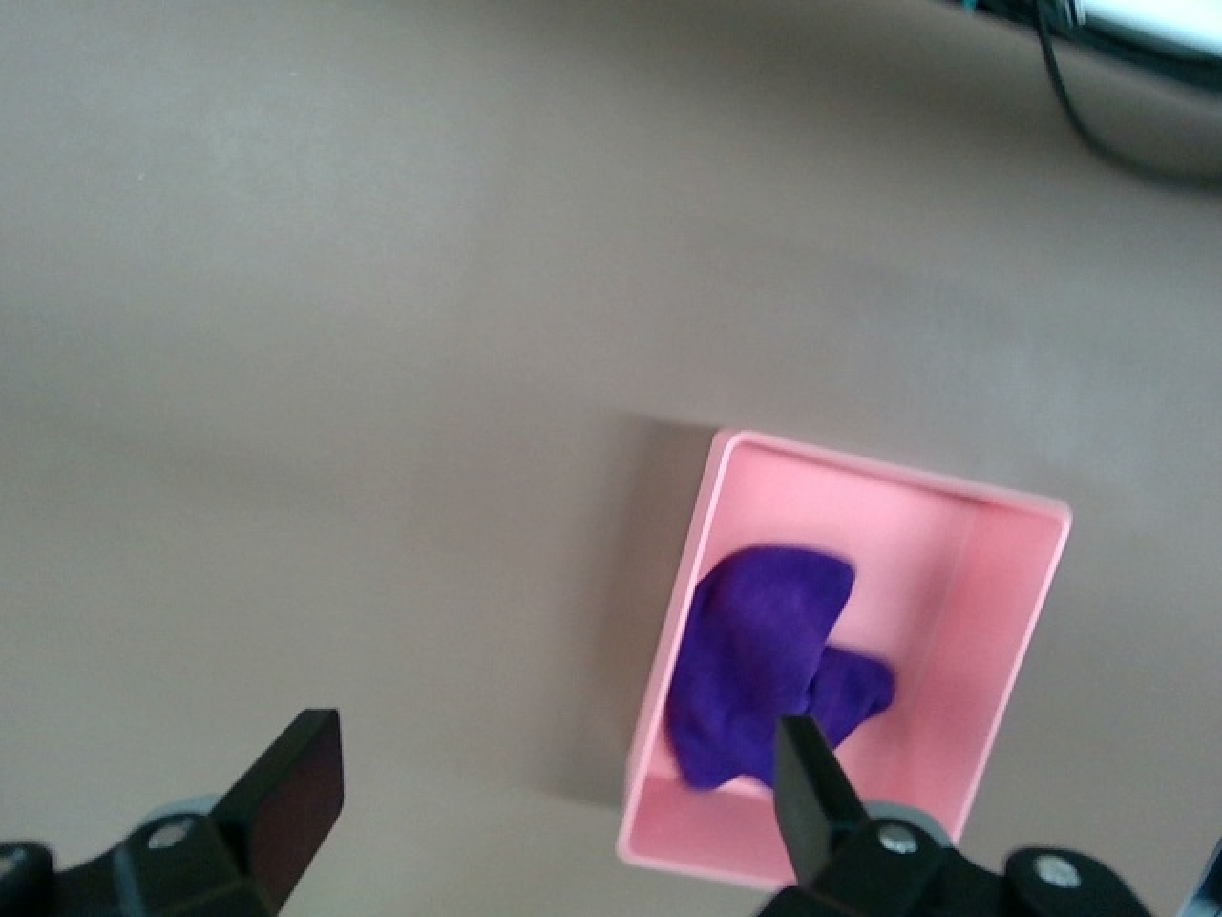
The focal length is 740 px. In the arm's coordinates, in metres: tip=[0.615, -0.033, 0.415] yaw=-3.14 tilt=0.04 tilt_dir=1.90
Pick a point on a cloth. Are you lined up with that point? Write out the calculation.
Cloth: pixel (757, 663)
Spot straight below the gripper: (588, 453)
Error right in the picture ≈ 0.128 m
Error up in the picture ≈ -0.160 m
Picture right, in the arm's axes = (cos(yaw), sin(yaw)) = (cos(-3.14), sin(-3.14)) = (-1.000, -0.002)
Picture up, in the arm's axes = (-sin(yaw), cos(yaw)) = (0.002, -1.000)
Move = error right · picture right + error up · picture up = 0.128 · (-1.000, -0.002) + (-0.160) · (0.002, -1.000) = (-0.128, 0.160) m
New position = tip + move = (0.615, -0.033) + (-0.128, 0.160) = (0.487, 0.127) m
Length of the move = √((-0.128)² + 0.160²) = 0.205 m
Lined up (within 0.02 m)? 0.205 ≥ 0.02, so no
